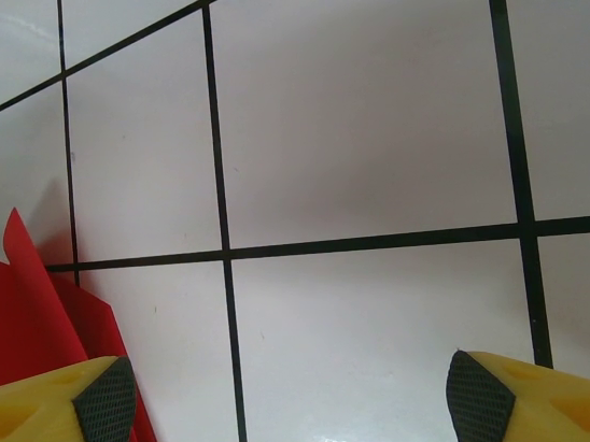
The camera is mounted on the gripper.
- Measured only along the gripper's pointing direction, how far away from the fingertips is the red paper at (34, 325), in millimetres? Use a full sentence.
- Along the tool axis, the red paper at (34, 325) sits beyond the tool tip by 107mm.
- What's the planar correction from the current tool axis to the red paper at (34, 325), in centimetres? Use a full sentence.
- The sideways and vertical offset from the gripper's axis to the red paper at (34, 325) is 13.3cm left and 7.8cm down.
